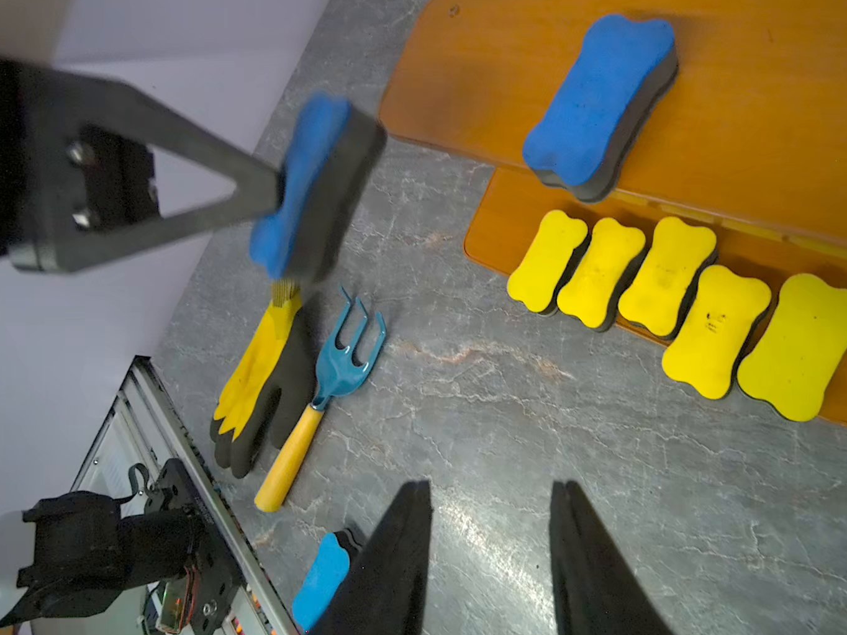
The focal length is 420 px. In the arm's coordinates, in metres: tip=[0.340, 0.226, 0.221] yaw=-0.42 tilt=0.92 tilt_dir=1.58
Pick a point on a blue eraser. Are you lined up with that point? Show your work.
Blue eraser: at (625, 67)
Where the gripper would land if lowered straight down: (645, 463)
Error right in the image ≈ 0.036 m (measured parallel to the ground, though from here the point appears left of the landing spot)
Error up in the image ≈ 0.143 m
Image right, in the arm's axes = (cos(yaw), sin(yaw)) = (cos(-0.42), sin(-0.42)) = (0.913, -0.408)
Image up, in the arm's axes = (-sin(yaw), cos(yaw)) = (0.408, 0.913)
Move = error right × image right + error up × image up = 0.036 × (0.913, -0.408) + 0.143 × (0.408, 0.913) = (0.091, 0.116) m
Target = tip + move = (0.340, 0.226) + (0.091, 0.116) = (0.431, 0.342) m
Length of the move = √(0.091² + 0.116²) = 0.147 m
Lined up (within 0.02 m)? 0.147 ≥ 0.02, so no
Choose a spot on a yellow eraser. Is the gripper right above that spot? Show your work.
Yellow eraser: at (819, 316)
Where the gripper would land if lowered straight down: (645, 463)
Error right in the image ≈ 0.103 m
Error up in the image ≈ 0.072 m
Image right, in the arm's axes = (cos(yaw), sin(yaw)) = (cos(-0.42), sin(-0.42)) = (0.913, -0.408)
Image up, in the arm's axes = (-sin(yaw), cos(yaw)) = (0.408, 0.913)
Move = error right × image right + error up × image up = 0.103 × (0.913, -0.408) + 0.072 × (0.408, 0.913) = (0.123, 0.024) m
Target = tip + move = (0.340, 0.226) + (0.123, 0.024) = (0.463, 0.250) m
Length of the move = √(0.123² + 0.024²) = 0.125 m
Lined up (within 0.02 m)? 0.125 ≥ 0.02, so no
